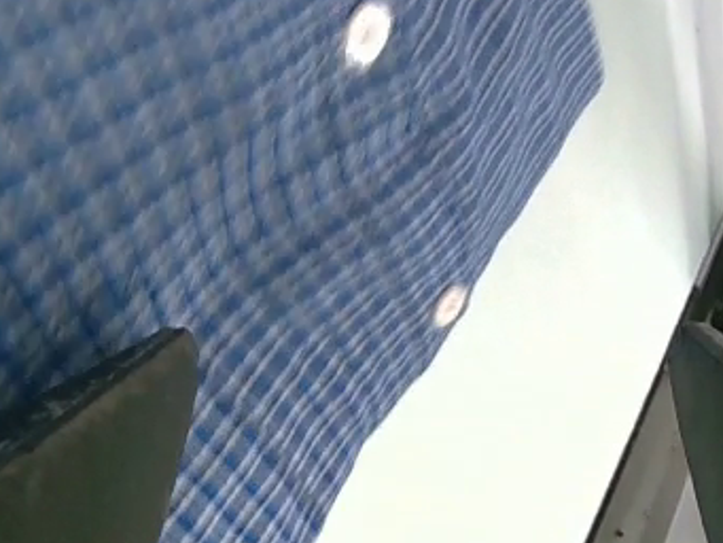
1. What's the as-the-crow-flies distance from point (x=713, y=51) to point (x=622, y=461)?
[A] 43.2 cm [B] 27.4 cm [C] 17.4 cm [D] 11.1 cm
[B]
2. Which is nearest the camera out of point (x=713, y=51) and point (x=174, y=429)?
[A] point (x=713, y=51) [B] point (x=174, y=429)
[B]
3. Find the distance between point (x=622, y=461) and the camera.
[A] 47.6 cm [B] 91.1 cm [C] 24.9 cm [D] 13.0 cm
[A]
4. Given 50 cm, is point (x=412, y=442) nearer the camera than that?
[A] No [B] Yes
[B]
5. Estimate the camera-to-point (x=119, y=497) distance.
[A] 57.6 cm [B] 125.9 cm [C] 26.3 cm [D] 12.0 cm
[D]
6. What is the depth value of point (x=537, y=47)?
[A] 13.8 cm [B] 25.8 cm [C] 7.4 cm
[B]
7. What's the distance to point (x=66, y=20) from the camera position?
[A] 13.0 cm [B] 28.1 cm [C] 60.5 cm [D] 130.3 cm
[A]
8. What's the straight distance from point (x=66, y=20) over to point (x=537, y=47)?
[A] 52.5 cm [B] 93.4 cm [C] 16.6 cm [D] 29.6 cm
[C]
